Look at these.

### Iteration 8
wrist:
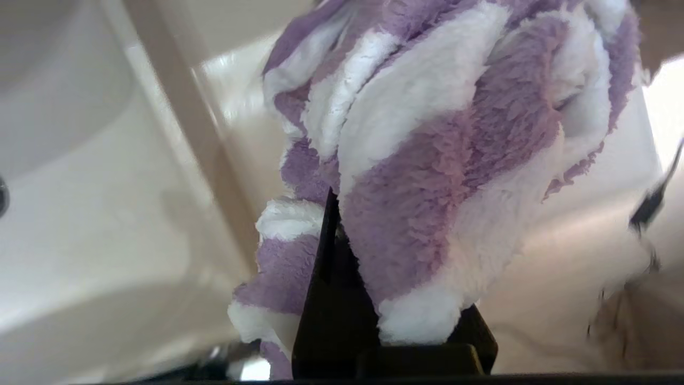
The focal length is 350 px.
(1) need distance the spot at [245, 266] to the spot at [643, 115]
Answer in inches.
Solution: 14.6
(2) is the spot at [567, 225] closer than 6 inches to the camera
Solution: no
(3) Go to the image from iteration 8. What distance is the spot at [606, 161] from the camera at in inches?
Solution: 12.3

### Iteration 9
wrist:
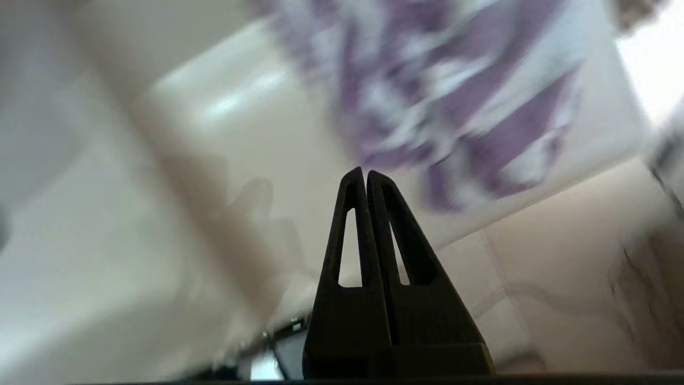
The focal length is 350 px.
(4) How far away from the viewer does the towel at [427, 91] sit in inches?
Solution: 9.9
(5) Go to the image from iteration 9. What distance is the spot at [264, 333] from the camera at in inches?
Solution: 14.7

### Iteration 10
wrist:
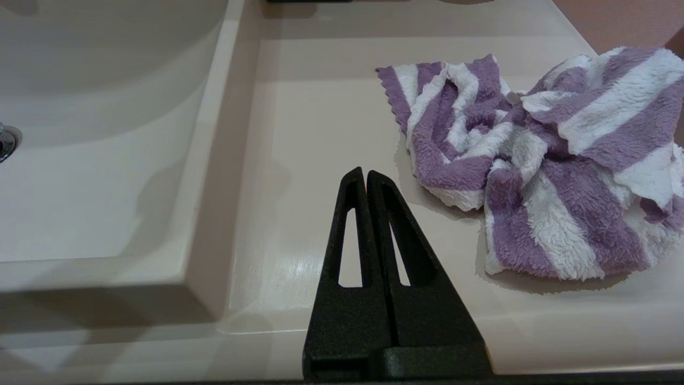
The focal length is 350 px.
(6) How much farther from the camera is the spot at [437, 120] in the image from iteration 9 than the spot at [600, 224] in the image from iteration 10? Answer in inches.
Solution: 2.7
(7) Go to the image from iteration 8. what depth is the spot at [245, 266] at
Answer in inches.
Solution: 11.1
